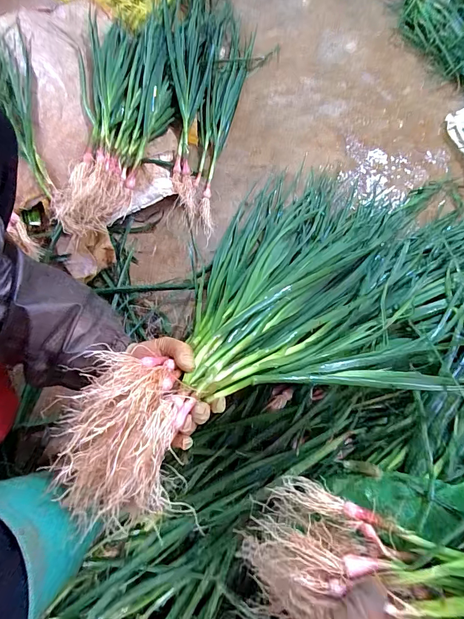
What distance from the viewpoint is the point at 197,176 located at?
2.285 ft

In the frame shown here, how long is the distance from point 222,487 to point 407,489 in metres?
0.215

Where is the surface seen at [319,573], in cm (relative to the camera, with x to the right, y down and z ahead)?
(7.8, 23.0, 34.7)

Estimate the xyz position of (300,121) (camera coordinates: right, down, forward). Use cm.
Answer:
(16.6, -45.9, 77.0)

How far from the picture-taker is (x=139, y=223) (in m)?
0.686

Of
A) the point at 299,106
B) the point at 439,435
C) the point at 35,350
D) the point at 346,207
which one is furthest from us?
the point at 299,106

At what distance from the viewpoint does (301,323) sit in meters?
0.451

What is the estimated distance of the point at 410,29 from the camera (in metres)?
0.778

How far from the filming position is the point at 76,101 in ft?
2.244

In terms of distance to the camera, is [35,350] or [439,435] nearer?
[35,350]

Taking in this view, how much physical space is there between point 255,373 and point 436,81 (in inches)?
35.32

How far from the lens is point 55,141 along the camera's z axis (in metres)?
0.678

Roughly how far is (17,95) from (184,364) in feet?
2.591

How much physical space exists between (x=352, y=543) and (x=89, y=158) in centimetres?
67.3

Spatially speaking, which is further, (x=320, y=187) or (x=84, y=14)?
(x=84, y=14)

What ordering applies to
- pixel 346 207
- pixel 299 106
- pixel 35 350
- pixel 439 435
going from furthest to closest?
pixel 299 106 > pixel 346 207 > pixel 439 435 > pixel 35 350

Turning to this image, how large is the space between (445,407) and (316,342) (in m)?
0.182

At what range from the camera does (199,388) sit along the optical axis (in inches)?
13.83

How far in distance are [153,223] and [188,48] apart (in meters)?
0.501

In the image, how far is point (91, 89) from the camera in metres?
0.698

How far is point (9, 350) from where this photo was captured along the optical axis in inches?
14.77

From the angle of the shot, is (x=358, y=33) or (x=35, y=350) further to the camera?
(x=358, y=33)

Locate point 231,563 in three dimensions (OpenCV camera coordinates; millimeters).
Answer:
(-1, 306, 477)
